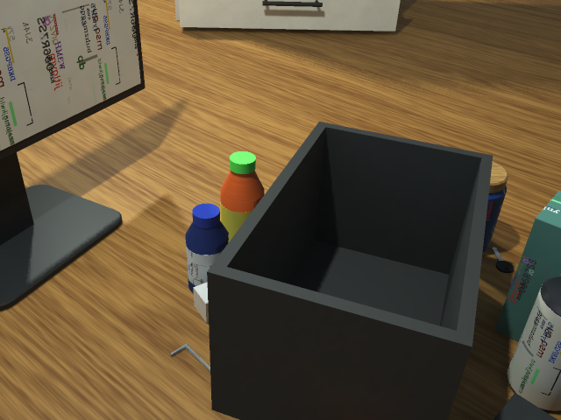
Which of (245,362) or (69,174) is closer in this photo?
(245,362)

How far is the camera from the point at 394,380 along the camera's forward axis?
42.8 cm

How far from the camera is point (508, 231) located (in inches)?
31.44

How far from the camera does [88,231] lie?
0.737 m

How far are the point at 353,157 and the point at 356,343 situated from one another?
0.298 metres

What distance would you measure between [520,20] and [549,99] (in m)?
0.653

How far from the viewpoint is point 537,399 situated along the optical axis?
541mm

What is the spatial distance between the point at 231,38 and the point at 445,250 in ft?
3.223

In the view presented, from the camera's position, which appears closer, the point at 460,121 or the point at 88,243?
the point at 88,243

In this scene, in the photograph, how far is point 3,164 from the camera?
67.2 cm

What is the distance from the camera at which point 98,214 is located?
76.9cm

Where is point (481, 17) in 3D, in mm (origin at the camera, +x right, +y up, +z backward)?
(627, 603, -1762)

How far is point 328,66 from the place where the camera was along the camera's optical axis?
52.32 inches

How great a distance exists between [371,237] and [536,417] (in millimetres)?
291

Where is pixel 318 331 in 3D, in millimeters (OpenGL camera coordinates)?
(29, -92, -428)

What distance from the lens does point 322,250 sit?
0.737 metres

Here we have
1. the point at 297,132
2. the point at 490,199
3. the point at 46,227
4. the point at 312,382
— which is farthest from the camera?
the point at 297,132
